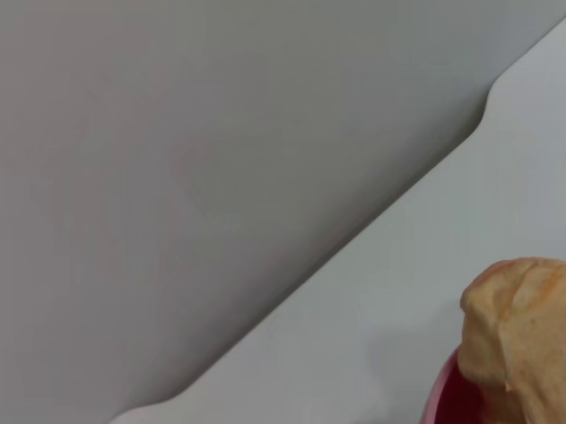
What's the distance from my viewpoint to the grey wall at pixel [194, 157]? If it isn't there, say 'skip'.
Somewhere near 32.9 centimeters.
